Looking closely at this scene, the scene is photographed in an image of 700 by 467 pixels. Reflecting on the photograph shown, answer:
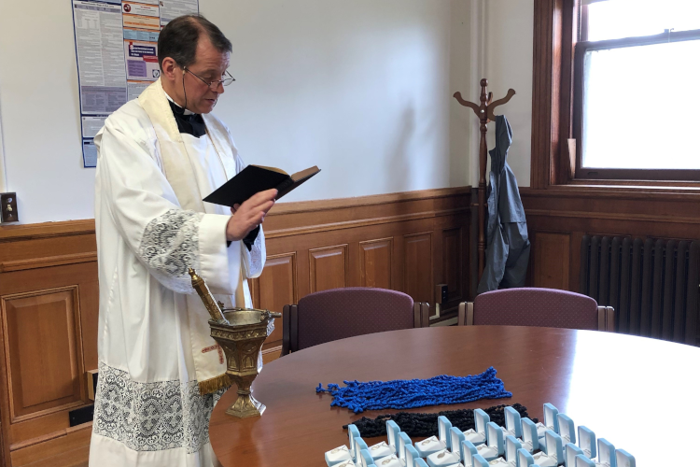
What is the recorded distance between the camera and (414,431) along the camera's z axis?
1.28 m

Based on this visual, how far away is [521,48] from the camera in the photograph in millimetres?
4555

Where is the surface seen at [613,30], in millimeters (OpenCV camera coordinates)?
(1756, -1352, 4277)

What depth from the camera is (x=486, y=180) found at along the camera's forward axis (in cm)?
470

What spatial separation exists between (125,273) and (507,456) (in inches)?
43.5

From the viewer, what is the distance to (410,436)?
128cm

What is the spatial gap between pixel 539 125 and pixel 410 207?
1077mm

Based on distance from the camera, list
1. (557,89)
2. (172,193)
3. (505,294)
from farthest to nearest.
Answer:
1. (557,89)
2. (505,294)
3. (172,193)

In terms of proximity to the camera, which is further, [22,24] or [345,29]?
[345,29]

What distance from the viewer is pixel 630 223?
4.12 m

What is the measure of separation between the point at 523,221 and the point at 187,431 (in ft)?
10.6

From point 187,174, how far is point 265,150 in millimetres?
1664

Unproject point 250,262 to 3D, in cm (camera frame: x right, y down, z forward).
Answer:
(-31, 9, 198)

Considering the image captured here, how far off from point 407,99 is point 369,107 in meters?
0.40

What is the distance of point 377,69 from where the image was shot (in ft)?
13.5

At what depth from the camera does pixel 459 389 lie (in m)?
1.47

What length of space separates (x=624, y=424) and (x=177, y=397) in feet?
3.70

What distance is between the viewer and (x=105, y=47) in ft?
9.16

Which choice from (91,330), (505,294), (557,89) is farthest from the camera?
(557,89)

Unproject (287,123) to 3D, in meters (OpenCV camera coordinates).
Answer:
(-0.35, -0.61, 3.60)

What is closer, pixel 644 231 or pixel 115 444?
pixel 115 444

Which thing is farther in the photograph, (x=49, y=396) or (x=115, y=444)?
(x=49, y=396)

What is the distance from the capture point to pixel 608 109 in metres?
4.35
